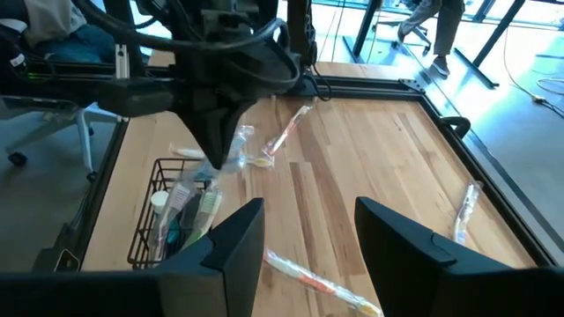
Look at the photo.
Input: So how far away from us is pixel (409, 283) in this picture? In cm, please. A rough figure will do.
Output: I'd estimate 7 centimeters.
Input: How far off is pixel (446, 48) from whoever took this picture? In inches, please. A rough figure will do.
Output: The depth is 110 inches.
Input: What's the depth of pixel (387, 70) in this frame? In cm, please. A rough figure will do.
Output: Approximately 88 centimeters.
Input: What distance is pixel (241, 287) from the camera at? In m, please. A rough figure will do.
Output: Somewhere near 0.07 meters.
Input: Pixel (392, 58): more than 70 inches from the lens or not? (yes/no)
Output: yes
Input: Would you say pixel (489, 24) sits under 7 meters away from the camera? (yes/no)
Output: yes
